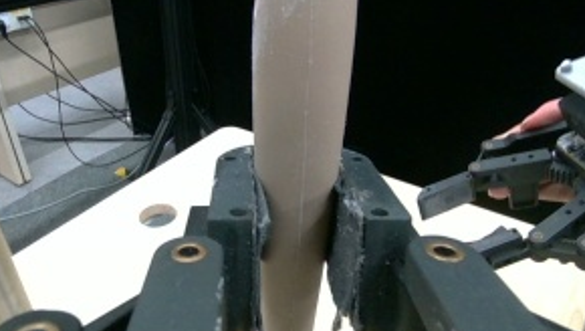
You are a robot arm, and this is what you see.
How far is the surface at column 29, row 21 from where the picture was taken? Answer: 1319 mm
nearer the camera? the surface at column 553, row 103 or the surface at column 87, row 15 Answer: The surface at column 553, row 103
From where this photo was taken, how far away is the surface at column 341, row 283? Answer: 90 mm
